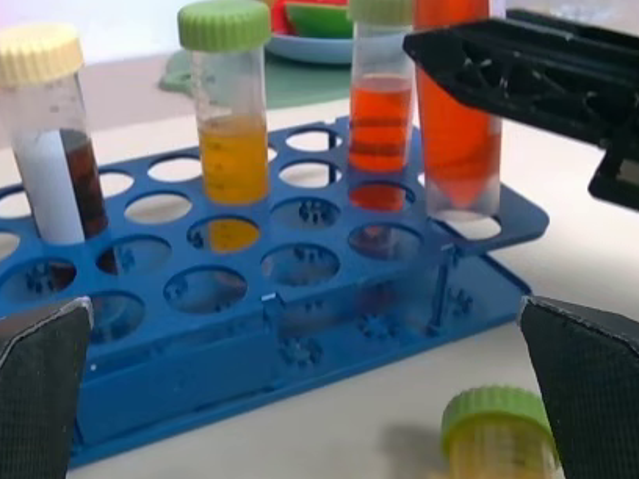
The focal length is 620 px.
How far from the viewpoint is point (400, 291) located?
261 millimetres

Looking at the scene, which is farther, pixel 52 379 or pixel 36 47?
pixel 36 47

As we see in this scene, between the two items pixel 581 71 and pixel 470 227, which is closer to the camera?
pixel 581 71

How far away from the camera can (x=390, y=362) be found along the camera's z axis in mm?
239

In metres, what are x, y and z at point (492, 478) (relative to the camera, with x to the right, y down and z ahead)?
(0.047, 0.066, 0.174)

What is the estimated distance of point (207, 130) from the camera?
24.3cm

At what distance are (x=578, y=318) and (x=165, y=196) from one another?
218 mm

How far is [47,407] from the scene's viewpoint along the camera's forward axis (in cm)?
7.8

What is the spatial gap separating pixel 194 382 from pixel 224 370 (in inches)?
0.42

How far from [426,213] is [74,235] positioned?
137mm

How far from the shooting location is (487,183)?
9.33 inches

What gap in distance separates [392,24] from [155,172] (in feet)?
0.510

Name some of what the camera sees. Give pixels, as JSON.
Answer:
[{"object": "green-capped red-liquid clear tube", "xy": [461, 146]}]

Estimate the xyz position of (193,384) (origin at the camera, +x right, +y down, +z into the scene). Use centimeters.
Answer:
(-4.2, 4.8, 20.1)

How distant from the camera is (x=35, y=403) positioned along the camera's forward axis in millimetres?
74

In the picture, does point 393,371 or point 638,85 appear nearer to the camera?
point 638,85

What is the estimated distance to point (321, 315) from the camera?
9.91 inches

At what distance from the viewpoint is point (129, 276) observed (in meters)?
0.210
